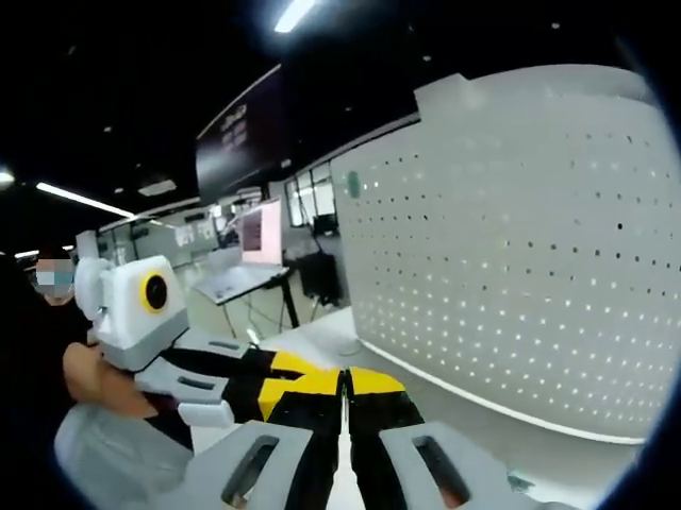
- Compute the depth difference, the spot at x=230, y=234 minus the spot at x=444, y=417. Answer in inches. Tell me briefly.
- 153.7 in farther.
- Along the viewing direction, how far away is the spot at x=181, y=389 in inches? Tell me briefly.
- It's about 3.4 in away.
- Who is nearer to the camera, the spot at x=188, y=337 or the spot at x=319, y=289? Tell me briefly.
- That's the spot at x=188, y=337.
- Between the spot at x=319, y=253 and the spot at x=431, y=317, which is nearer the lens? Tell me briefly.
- The closer one is the spot at x=431, y=317.
